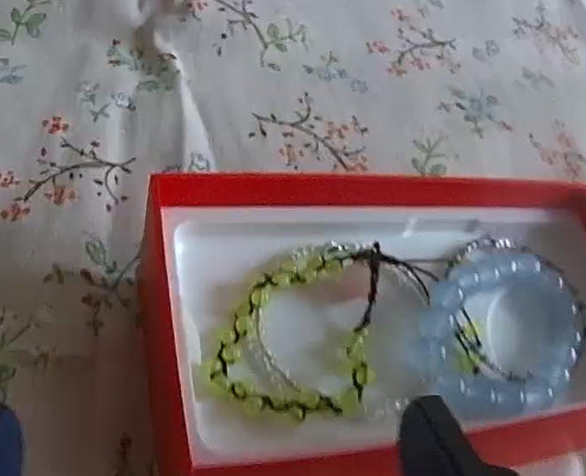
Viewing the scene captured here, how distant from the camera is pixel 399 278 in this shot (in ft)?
0.669

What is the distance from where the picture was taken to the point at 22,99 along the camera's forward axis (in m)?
0.253

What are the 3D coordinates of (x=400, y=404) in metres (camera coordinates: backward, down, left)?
(-0.181, 0.049, -0.033)

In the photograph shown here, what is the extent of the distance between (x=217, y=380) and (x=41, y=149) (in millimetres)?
131

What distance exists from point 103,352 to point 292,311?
0.216ft

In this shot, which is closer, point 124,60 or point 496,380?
point 496,380

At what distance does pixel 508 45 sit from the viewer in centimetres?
37.1

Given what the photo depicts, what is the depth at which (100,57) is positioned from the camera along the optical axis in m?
0.287

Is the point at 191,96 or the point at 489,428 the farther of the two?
the point at 191,96

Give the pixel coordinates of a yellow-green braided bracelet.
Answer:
[255, 401]

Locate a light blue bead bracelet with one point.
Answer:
(497,389)

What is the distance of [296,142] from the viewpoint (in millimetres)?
281

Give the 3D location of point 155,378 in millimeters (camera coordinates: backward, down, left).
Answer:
(-185, 43, 41)

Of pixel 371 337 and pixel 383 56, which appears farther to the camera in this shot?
pixel 383 56

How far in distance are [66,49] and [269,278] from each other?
0.174 meters

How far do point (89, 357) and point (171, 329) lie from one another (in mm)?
55

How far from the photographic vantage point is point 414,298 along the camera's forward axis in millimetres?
202

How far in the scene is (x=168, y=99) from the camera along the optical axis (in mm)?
273

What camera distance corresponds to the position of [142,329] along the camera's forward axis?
209mm
